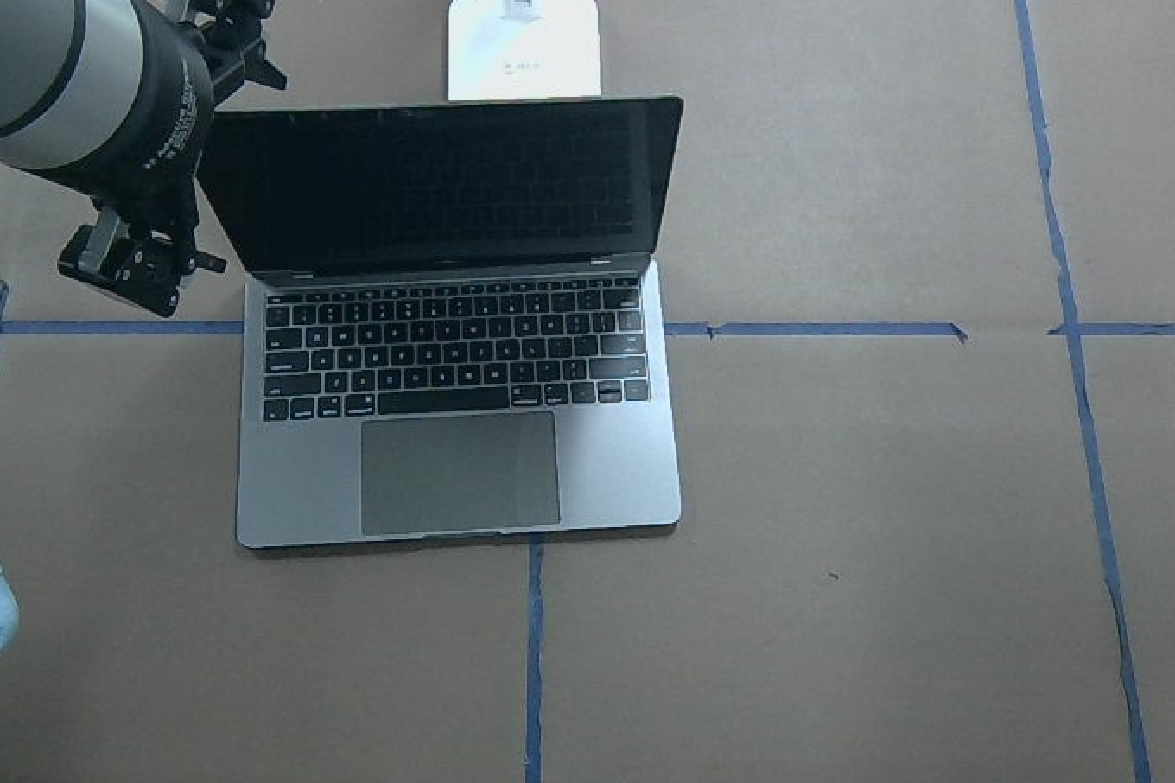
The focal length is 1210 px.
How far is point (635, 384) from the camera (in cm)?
87.6
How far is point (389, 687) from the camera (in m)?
0.800
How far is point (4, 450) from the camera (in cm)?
85.8
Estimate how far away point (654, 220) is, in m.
0.901
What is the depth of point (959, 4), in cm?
100.9
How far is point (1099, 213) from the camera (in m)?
0.937
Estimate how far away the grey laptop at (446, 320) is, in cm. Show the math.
Endpoints: (240, 327), (652, 314)
Physical span ≈ 30.3 cm
Apparent span = sqrt((652 - 240)^2 + (327 - 314)^2) = 412 px
Depth = focal length * physical span / apparent span = 1210 * 30.3 / 412 = 89.0 cm
